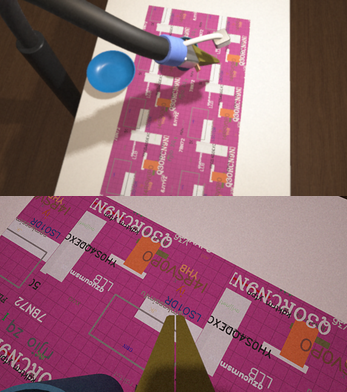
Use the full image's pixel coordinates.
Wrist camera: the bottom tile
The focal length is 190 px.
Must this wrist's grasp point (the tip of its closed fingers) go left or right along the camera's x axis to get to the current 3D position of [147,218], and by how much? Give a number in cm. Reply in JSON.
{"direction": "left", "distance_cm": 3.2}

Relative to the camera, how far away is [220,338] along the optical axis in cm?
19.7

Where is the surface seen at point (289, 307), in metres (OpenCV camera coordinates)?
(0.122, 0.014, 0.202)

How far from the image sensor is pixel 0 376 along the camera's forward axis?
193mm

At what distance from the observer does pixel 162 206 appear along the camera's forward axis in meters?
0.232

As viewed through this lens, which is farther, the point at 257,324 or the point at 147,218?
the point at 147,218

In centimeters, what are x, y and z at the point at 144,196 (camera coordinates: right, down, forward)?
(-3.7, -12.0, 23.6)

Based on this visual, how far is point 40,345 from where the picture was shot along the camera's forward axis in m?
0.199

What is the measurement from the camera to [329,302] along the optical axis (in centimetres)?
20.2

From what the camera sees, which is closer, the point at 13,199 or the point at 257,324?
the point at 257,324

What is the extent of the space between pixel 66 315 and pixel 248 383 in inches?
7.87

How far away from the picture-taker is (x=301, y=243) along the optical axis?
0.218 meters

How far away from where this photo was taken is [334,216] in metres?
0.224

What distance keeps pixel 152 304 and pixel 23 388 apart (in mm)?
124

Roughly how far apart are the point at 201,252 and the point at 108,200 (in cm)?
13.3

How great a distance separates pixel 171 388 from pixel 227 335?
0.141 m

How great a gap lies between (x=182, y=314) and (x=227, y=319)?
4.7cm

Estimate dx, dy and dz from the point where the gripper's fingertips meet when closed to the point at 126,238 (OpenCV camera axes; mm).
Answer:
(-56, -78, 114)

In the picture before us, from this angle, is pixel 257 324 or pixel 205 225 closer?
pixel 257 324

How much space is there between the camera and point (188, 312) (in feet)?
0.666

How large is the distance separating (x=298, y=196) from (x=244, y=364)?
0.208 m

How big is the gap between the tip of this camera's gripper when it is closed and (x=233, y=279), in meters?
0.123

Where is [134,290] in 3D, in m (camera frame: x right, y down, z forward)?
(-0.043, -0.004, 0.210)

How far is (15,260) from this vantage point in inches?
8.69
